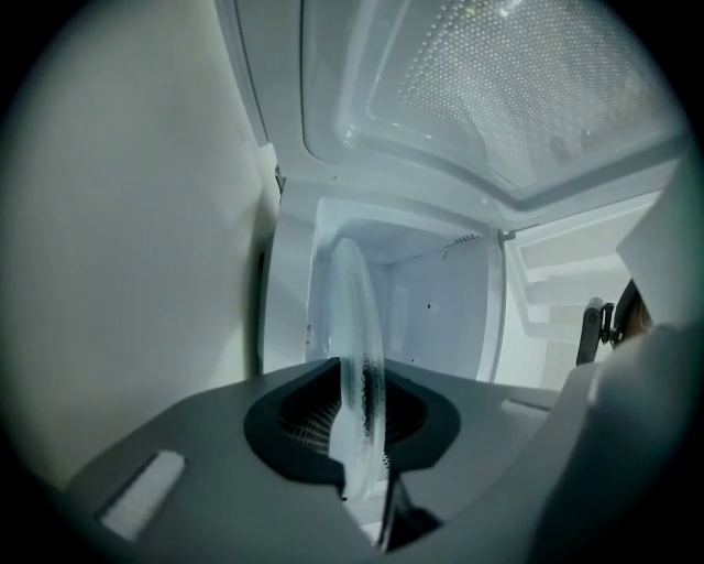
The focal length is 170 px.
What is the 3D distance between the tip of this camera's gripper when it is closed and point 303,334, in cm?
4.3

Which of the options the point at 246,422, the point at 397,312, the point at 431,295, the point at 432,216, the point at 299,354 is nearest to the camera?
the point at 246,422

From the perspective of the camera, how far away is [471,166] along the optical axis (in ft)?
0.258

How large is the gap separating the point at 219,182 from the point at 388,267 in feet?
1.135

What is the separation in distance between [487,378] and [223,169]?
283 mm

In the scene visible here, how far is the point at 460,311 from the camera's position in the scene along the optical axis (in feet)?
0.570

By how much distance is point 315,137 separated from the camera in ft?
0.233

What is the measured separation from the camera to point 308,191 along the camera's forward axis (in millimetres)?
113

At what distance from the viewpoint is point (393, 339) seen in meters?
0.347

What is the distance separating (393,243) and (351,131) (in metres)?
0.216

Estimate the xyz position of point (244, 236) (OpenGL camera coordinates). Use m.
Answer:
(-0.074, 0.031, -0.106)

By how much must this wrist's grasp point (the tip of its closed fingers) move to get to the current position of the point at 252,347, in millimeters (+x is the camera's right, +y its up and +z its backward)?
(-91, -5, -17)

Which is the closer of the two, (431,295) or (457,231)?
(457,231)

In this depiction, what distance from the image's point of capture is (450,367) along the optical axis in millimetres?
173

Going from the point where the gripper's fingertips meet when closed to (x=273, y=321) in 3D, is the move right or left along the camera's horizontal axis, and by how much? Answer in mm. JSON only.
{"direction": "left", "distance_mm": 59}

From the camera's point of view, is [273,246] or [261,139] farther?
[273,246]

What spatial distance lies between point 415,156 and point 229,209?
0.113 m

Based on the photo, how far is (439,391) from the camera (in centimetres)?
5.4

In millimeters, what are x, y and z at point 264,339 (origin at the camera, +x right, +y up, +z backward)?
(-57, -41, -103)

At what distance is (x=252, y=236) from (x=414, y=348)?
0.299 metres

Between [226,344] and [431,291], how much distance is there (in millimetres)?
258

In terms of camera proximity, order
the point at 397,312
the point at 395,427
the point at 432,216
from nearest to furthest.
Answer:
the point at 395,427
the point at 432,216
the point at 397,312

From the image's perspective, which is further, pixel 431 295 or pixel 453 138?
pixel 431 295

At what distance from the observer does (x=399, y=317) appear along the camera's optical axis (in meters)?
0.339

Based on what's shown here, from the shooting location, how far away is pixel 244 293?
0.113 metres

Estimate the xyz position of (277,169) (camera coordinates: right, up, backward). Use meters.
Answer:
(-0.047, 0.074, -0.094)

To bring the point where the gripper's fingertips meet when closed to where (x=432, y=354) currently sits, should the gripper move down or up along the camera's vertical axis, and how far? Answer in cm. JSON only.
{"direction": "down", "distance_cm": 5.6}
